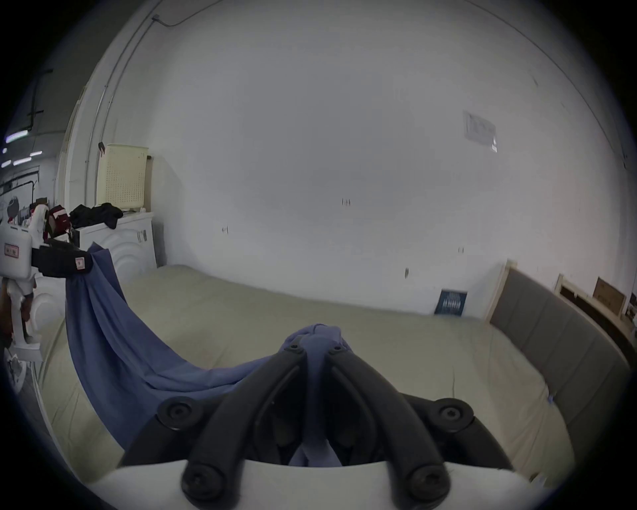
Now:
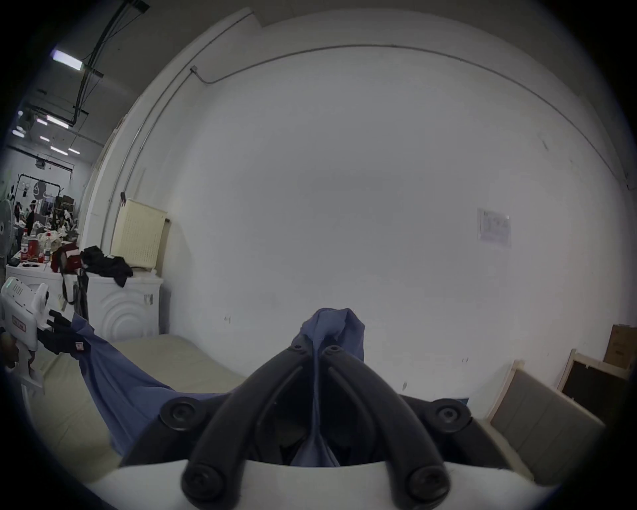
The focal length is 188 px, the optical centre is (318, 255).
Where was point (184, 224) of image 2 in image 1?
[167, 155]
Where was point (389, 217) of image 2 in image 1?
[378, 111]
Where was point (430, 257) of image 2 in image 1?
[420, 147]
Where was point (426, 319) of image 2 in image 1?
[420, 205]
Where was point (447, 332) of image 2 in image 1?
[441, 220]
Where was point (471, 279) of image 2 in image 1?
[460, 172]
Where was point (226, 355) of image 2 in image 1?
[227, 269]
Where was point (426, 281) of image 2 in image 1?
[417, 169]
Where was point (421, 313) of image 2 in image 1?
[415, 198]
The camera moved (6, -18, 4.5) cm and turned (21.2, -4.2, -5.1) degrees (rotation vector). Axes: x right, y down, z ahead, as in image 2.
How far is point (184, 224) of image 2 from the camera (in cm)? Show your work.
Match in image 1: (167, 155)
Lens distortion: too large to triangulate
Estimated depth ≈ 115.1 cm
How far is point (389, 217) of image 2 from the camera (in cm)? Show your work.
Match in image 1: (378, 111)
Lens distortion: too large to triangulate
Estimated depth ≈ 80.0 cm
